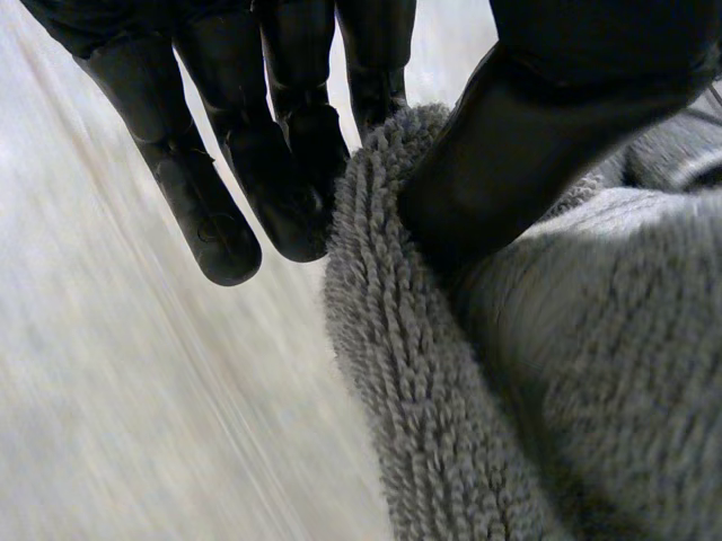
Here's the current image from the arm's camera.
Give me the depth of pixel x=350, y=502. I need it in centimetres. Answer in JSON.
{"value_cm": 55.0}

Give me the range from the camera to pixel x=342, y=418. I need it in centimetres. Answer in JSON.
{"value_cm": 58.6}

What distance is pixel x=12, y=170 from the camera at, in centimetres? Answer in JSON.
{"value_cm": 49.6}

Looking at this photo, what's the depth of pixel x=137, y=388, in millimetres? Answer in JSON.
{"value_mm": 479}

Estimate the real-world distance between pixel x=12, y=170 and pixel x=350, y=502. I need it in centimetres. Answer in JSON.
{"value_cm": 55.6}

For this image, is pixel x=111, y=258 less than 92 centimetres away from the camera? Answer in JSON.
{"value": true}

